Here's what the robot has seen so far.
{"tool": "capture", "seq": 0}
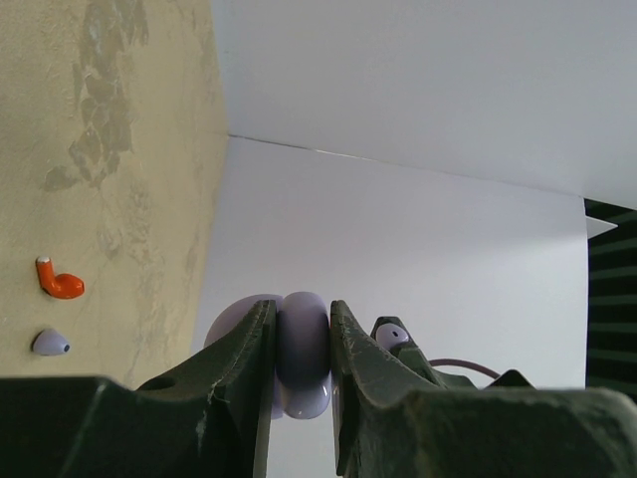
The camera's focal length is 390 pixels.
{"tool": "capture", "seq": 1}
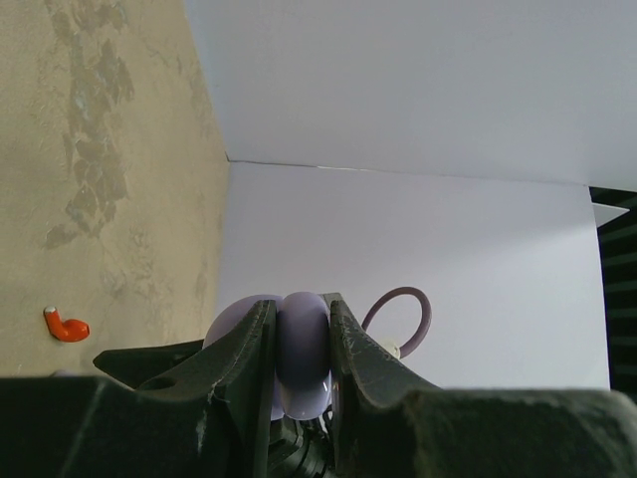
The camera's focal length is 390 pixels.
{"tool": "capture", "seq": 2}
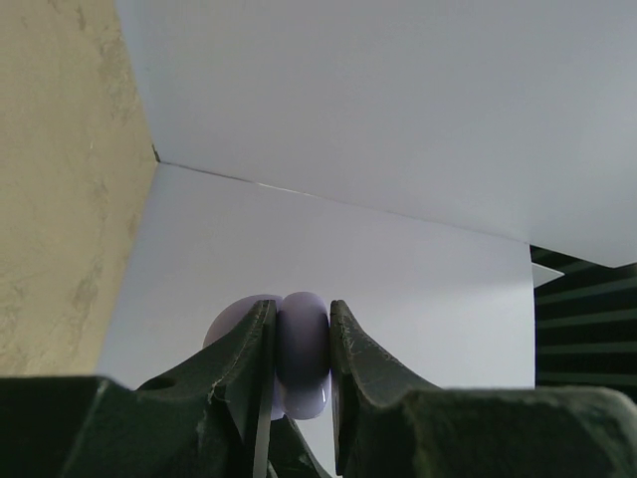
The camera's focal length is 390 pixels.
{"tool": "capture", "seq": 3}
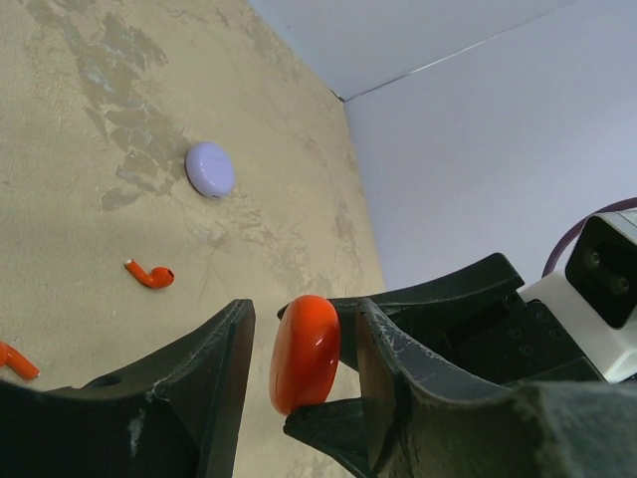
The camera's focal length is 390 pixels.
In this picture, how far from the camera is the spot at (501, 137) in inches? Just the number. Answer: 28
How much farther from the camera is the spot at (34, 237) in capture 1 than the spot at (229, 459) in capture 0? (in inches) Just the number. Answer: 6
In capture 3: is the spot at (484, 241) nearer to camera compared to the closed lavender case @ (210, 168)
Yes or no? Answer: No
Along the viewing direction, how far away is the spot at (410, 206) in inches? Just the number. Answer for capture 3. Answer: 31
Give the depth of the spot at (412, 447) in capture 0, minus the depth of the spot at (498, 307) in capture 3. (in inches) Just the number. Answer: -6
